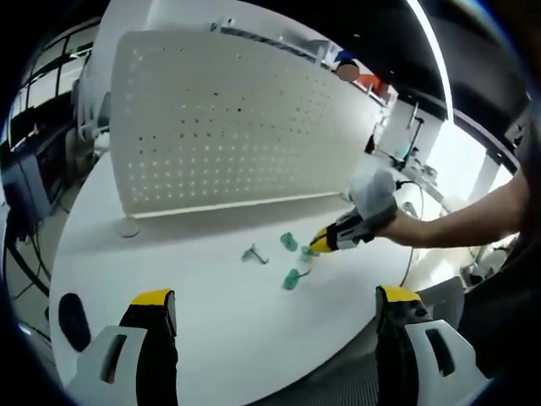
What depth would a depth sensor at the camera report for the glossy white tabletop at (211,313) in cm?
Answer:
22.4
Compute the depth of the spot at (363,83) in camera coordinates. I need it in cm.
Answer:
313.1
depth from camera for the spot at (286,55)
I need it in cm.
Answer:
25.4
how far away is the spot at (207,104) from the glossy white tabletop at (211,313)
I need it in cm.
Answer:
33.9
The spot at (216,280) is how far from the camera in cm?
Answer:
27.4
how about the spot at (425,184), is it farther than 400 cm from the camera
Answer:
No.
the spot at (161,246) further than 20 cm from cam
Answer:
Yes.
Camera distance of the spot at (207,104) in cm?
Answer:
26.0
